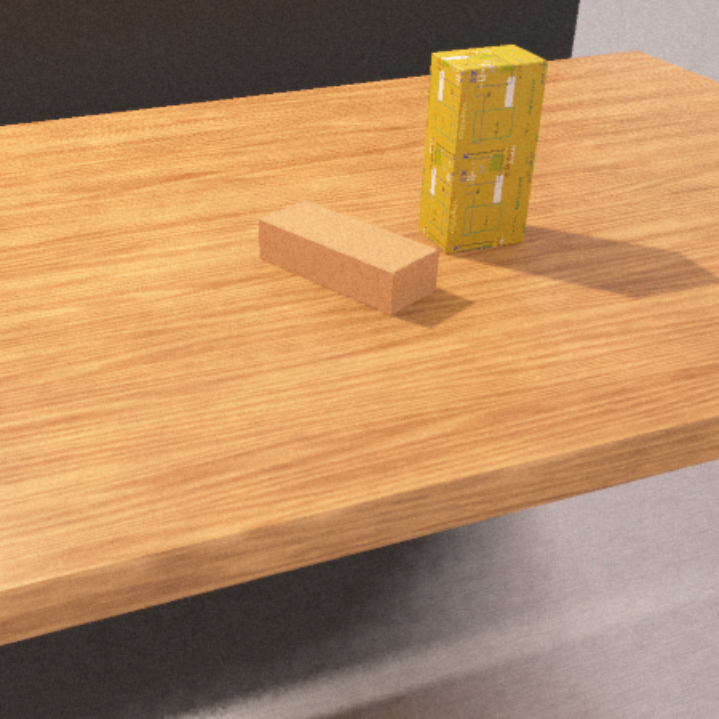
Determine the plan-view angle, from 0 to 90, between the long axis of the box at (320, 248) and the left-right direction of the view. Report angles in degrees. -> 41
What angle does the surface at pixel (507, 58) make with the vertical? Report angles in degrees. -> 88
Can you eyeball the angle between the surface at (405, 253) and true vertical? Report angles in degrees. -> 90
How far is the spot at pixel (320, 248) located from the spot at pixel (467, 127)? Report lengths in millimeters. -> 118
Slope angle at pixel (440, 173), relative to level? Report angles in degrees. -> 90
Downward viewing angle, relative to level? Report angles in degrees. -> 31
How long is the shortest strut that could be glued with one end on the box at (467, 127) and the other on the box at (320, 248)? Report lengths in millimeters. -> 46
